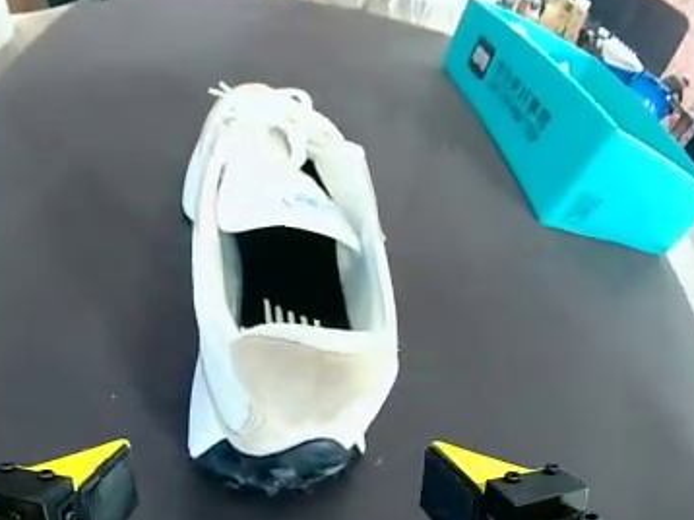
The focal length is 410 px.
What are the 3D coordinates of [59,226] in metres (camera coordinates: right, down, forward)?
(-0.206, -0.030, 0.243)

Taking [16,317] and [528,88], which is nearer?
[16,317]

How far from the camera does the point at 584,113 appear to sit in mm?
342

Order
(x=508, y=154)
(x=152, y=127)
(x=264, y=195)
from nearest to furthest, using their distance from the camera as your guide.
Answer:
(x=264, y=195) → (x=152, y=127) → (x=508, y=154)

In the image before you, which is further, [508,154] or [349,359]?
[508,154]

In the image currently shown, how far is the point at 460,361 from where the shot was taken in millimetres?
271

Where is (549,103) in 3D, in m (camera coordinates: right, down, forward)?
(0.229, -0.174, 0.391)

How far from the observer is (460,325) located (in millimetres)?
291

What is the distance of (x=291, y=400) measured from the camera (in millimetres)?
131

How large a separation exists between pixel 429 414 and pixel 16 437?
0.810 ft

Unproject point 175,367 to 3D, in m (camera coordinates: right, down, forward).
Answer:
(-0.096, 0.060, 0.211)

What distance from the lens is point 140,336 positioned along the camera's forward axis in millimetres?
215

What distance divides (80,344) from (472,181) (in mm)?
385

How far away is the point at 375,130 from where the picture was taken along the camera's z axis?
42.0 centimetres

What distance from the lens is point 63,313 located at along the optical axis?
206 millimetres

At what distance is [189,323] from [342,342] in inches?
5.25

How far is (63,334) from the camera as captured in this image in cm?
19.8

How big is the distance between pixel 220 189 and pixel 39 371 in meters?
0.15

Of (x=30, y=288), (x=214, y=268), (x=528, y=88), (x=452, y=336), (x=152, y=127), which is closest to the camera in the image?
(x=214, y=268)

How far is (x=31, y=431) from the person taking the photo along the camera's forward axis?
15.8cm

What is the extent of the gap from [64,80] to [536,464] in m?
0.59

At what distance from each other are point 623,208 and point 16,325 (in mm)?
576

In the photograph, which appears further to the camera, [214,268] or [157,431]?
[157,431]
